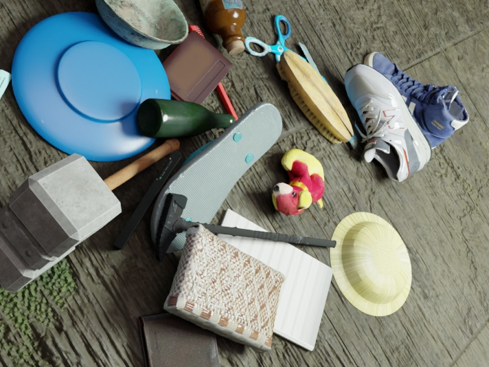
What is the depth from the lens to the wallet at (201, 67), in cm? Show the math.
Edges: (215, 47), (172, 96)
True span across the line of sight: about 10.2 cm
Apparent span = sqrt((215 - 172)^2 + (96 - 47)^2) = 65 px
Focal length: about 630 px
Depth = focal length * true span / apparent span = 630 * 10.2 / 65 = 98.9 cm
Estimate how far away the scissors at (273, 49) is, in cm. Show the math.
Edges: (281, 14), (281, 79)
True span across the line of sight: about 11.6 cm
Apparent span = 79 - 14 = 65 px
Depth = focal length * true span / apparent span = 630 * 11.6 / 65 = 112.4 cm
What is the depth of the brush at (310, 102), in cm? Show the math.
Edges: (282, 54), (348, 142)
True span across the line of sight: about 19.5 cm
Apparent span = sqrt((348 - 282)^2 + (142 - 54)^2) = 110 px
Depth = focal length * true span / apparent span = 630 * 19.5 / 110 = 111.7 cm
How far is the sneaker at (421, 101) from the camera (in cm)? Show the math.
Edges: (369, 52), (443, 142)
True span across the line of sight: about 22.8 cm
Apparent span = sqrt((443 - 369)^2 + (142 - 52)^2) = 117 px
Depth = focal length * true span / apparent span = 630 * 22.8 / 117 = 122.8 cm
